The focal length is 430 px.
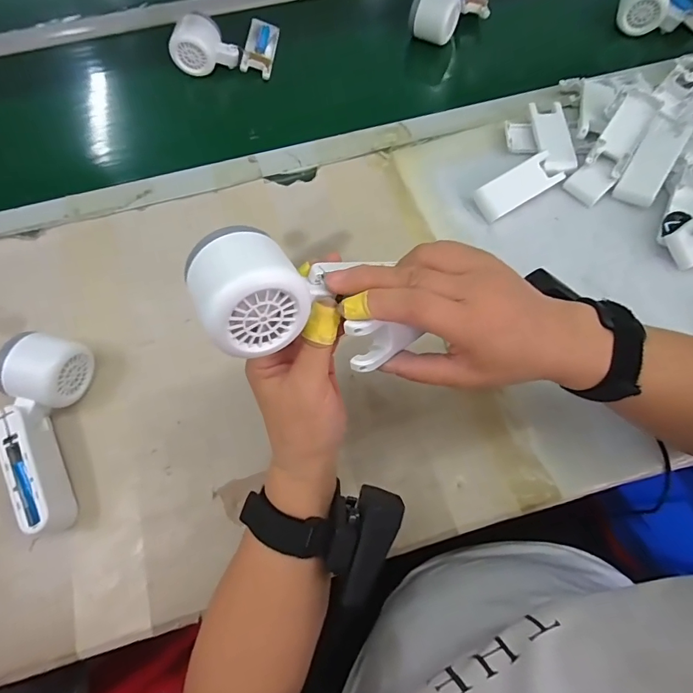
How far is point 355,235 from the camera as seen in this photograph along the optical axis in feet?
1.52

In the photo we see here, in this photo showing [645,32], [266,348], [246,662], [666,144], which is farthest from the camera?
[645,32]

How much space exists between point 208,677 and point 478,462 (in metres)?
0.25

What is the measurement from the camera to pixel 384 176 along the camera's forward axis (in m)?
0.48

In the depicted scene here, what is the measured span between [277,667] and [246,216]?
0.40 meters

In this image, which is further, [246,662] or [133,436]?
[133,436]

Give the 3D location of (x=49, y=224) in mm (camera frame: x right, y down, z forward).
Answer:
(-326, -134, 463)

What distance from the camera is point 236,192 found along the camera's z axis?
1.582ft

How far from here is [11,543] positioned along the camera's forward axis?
358 mm

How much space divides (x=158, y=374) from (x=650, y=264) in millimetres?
498

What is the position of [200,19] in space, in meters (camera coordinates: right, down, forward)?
(-0.191, -0.427, 0.534)

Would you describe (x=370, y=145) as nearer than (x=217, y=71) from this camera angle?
Yes

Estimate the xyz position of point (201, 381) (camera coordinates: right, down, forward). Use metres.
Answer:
(-0.136, 0.032, 0.409)

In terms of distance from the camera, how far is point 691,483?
0.43 metres

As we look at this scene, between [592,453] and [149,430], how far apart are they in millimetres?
389

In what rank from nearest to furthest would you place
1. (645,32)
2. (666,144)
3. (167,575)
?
(167,575)
(666,144)
(645,32)

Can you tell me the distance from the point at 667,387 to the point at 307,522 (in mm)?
267

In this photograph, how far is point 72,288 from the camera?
450mm

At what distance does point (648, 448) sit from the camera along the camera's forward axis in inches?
14.68

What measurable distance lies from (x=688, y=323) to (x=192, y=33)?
656mm

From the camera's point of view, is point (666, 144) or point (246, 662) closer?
point (246, 662)

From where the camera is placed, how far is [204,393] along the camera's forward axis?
0.40 metres

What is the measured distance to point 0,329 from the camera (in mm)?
430
